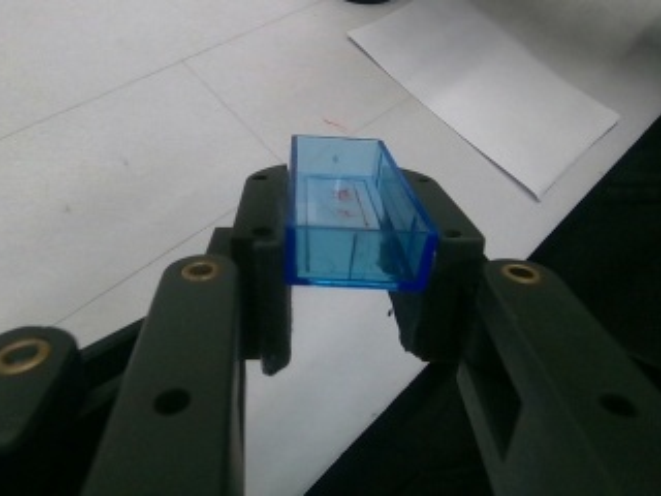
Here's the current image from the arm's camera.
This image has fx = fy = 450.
Input: Tell me if point (230, 321) is nearer to the camera than 3 cm.
Output: No
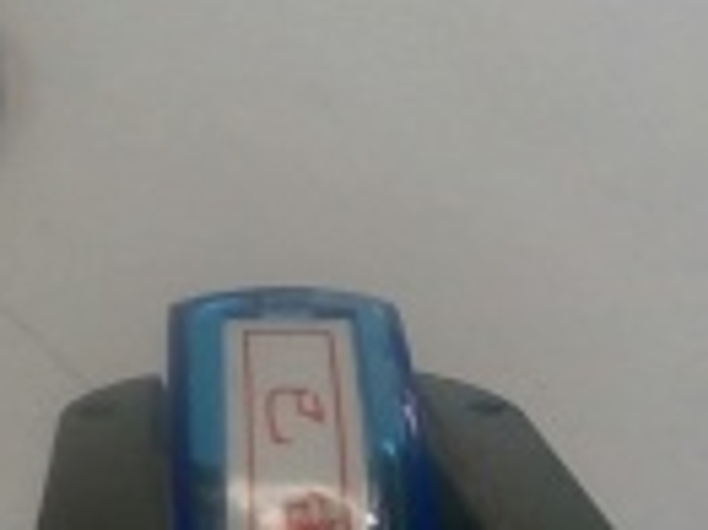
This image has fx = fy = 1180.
Input: Tell me if point (483, 105) is nearer to the camera than 64 cm.
Output: Yes
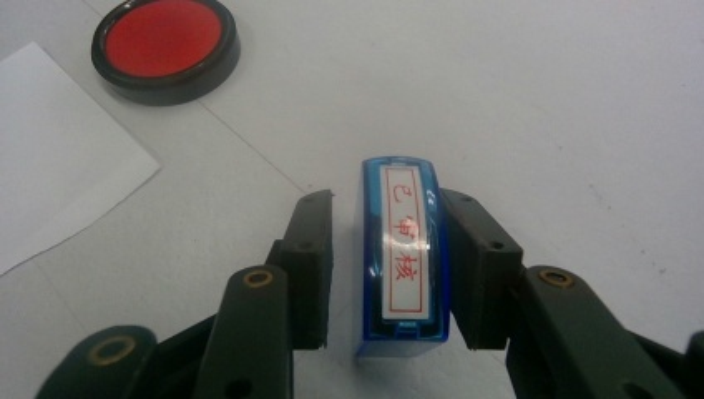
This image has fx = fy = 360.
Input: Tell me if point (48, 44) is nearer to the camera than 14 cm.
Output: No
